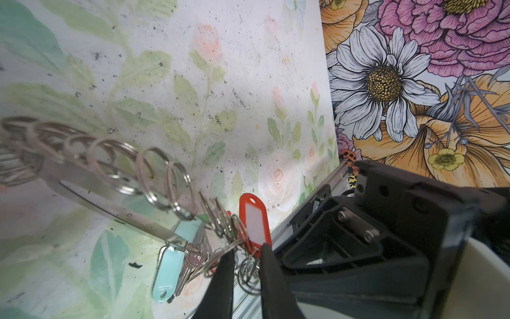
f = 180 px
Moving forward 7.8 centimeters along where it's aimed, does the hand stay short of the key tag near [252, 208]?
no
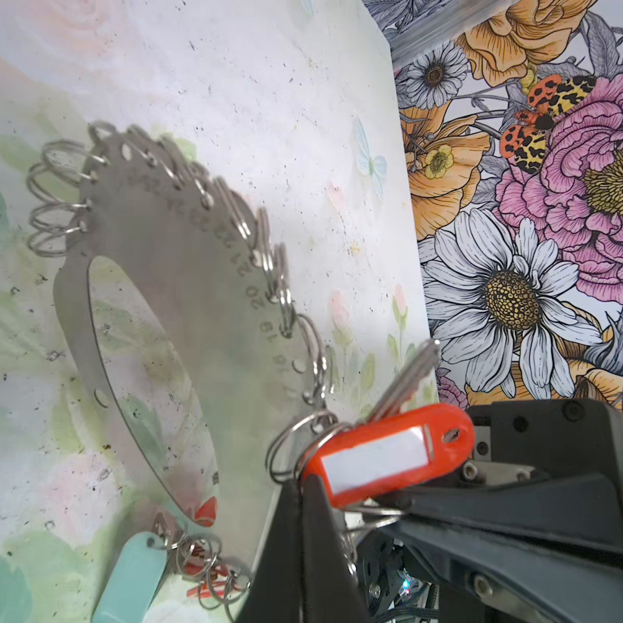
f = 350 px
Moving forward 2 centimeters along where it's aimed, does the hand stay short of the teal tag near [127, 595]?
yes
